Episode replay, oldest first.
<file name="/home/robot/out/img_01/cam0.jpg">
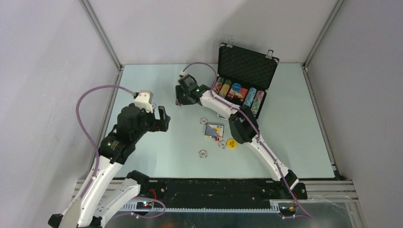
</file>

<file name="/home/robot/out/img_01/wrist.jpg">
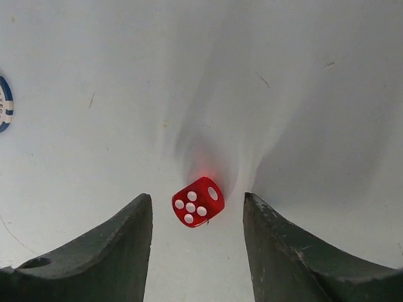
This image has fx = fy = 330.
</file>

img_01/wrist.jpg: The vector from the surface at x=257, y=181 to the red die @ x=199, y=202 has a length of 2.9 centimetres.
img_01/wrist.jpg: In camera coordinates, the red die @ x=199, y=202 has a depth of 15.4 centimetres.
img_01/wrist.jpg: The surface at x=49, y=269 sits 6.5 centimetres from the camera.
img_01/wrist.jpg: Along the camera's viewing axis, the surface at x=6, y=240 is 22.2 centimetres out.
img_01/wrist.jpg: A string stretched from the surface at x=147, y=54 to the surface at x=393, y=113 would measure 10.8 centimetres.
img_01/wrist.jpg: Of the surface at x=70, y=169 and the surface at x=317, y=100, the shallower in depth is the surface at x=317, y=100.
